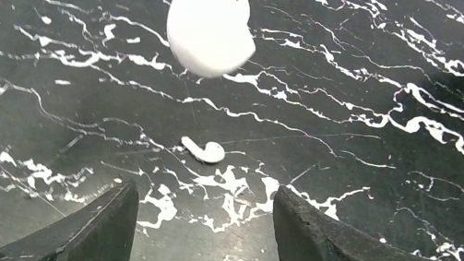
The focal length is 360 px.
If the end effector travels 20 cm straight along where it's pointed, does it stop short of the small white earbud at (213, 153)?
Nope.

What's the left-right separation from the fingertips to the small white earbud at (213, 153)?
Right by 0.5 cm.

